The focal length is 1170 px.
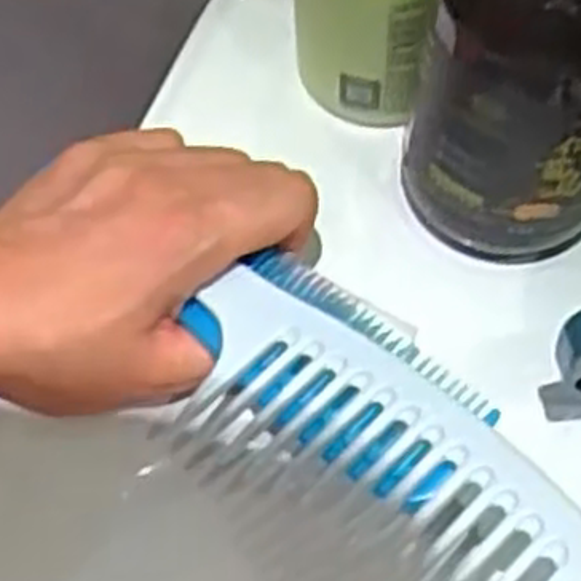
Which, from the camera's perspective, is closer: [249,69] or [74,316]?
[74,316]

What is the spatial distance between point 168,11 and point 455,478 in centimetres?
31.2

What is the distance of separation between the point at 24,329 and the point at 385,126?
167 millimetres

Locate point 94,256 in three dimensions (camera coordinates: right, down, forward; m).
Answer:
(-0.065, -0.011, 0.386)

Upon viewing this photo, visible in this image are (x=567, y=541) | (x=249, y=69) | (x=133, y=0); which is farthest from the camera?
(x=133, y=0)

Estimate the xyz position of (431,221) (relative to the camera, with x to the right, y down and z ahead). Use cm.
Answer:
(5.1, -2.6, 43.2)

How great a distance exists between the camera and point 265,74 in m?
0.47

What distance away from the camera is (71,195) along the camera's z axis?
401 millimetres

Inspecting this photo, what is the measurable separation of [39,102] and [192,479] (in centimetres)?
34.2

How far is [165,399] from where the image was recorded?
16.26 inches

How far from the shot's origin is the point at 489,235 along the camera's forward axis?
421mm

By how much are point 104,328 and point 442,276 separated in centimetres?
13.8

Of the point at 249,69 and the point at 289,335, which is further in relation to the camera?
the point at 249,69

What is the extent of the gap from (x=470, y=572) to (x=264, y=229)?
0.425 feet

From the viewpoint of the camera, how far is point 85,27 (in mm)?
605

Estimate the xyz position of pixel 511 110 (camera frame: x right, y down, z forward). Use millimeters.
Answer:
(67, -54, 358)

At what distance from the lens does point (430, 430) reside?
0.35 meters

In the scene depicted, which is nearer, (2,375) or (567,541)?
(567,541)

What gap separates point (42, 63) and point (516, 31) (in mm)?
371

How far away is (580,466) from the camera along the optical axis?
0.42 meters

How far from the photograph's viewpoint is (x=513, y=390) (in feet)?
1.40

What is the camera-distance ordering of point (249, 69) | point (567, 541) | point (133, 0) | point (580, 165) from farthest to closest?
point (133, 0)
point (249, 69)
point (580, 165)
point (567, 541)

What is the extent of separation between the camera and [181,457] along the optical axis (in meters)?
0.41
